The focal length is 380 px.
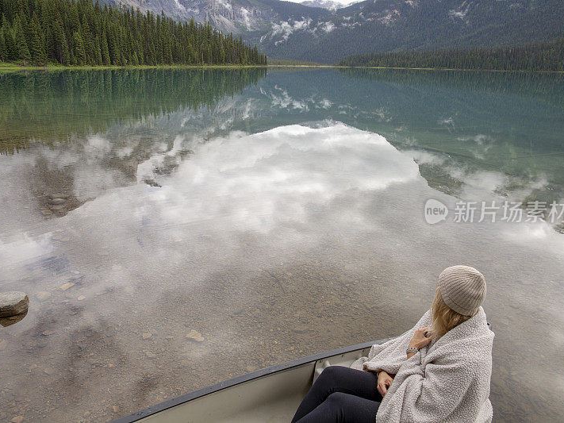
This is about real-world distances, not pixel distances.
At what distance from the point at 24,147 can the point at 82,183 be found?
5822 millimetres

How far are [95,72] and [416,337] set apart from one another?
77276 millimetres

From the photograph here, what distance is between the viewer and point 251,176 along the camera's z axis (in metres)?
12.9

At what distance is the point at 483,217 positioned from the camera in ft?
32.8

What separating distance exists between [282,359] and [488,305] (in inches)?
146

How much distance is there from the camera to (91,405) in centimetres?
407

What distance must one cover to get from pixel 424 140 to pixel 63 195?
56.0 feet

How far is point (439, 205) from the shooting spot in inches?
421

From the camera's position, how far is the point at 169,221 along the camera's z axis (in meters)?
8.88

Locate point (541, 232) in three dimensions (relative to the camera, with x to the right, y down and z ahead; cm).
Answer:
(633, 50, 931)

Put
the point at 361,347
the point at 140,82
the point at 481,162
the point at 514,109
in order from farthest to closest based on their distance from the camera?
the point at 140,82
the point at 514,109
the point at 481,162
the point at 361,347

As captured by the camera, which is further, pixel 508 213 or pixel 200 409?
pixel 508 213

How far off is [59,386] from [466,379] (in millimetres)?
4193

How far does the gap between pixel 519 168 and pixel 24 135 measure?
2054 centimetres

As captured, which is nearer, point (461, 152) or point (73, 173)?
point (73, 173)

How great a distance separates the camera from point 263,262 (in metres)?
7.28

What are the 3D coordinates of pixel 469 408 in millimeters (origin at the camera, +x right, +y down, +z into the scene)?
(1269, 1334, 2588)

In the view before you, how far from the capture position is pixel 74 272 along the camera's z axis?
21.5 feet

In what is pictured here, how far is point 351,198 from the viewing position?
1111 cm

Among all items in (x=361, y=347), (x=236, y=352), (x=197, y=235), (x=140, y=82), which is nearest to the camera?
(x=361, y=347)

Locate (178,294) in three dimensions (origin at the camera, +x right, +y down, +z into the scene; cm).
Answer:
(-167, 134, 620)

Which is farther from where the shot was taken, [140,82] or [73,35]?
[73,35]

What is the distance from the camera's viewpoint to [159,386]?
4383 millimetres
